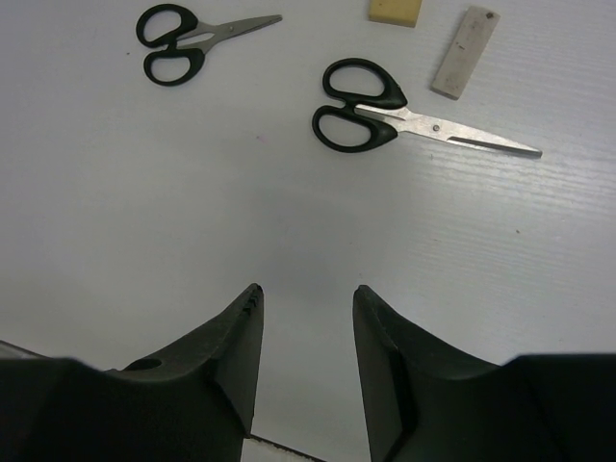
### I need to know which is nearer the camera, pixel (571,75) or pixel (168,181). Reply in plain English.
Closer: pixel (571,75)

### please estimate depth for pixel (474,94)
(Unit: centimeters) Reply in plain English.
It's about 25.4 centimetres away.

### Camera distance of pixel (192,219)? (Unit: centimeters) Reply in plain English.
Its depth is about 31.9 centimetres.

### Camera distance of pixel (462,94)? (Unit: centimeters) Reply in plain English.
It's roughly 25.5 centimetres from the lens.

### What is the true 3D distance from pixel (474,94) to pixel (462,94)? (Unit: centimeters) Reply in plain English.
About 0.7 centimetres, straight-line.

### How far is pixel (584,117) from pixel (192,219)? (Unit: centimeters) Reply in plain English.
~29.5 centimetres

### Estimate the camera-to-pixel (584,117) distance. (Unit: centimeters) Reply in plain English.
Around 24.2 centimetres.

